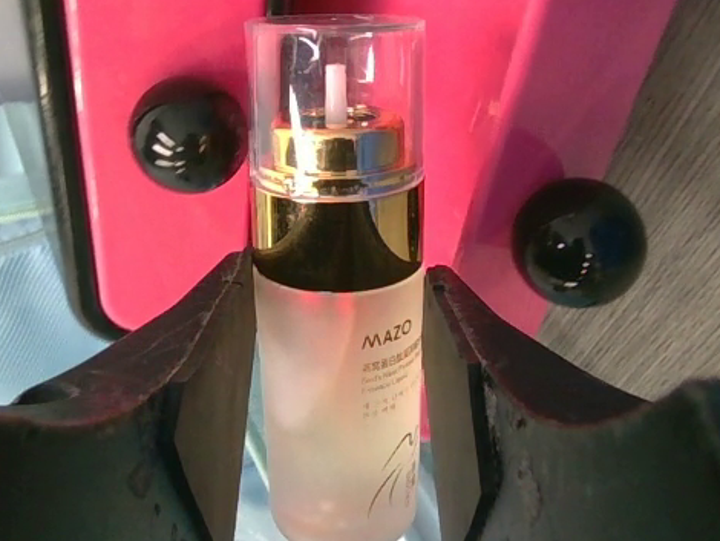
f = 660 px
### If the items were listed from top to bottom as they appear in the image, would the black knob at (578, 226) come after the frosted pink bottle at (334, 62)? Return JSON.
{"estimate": "yes"}

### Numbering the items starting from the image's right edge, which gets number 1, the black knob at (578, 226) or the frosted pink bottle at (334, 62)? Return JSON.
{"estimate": "the black knob"}

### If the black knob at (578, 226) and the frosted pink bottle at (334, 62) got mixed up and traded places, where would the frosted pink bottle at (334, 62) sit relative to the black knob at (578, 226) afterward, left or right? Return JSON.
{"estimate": "right"}

